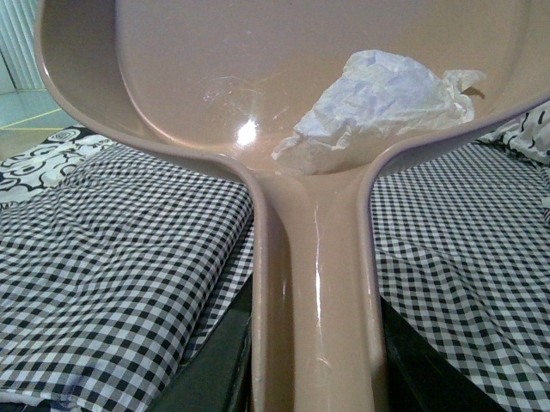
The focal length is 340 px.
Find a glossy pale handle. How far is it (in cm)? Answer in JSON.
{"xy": [315, 345], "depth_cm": 8.0}
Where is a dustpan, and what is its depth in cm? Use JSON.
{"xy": [201, 85], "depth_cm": 17.7}
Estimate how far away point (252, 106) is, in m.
0.168
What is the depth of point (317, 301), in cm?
8.4
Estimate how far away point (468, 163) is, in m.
1.065
